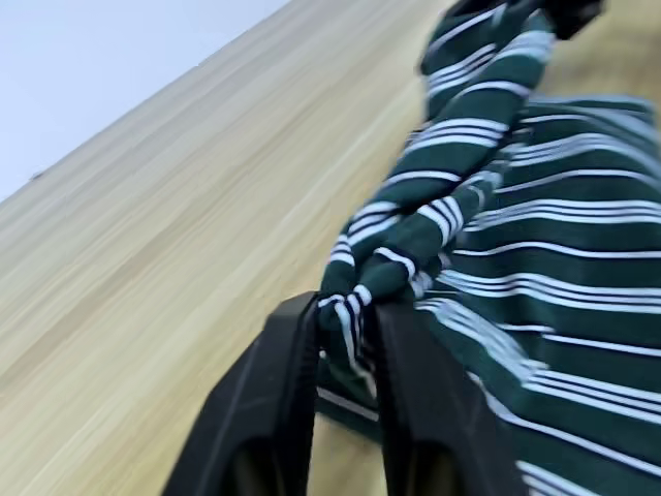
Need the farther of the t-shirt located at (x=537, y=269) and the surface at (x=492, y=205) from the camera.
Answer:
surface at (x=492, y=205)
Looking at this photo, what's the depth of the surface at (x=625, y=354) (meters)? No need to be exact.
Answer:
0.11
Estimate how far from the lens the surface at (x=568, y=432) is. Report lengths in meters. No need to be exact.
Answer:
0.11
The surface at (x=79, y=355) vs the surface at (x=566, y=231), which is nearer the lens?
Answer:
surface at (x=566, y=231)
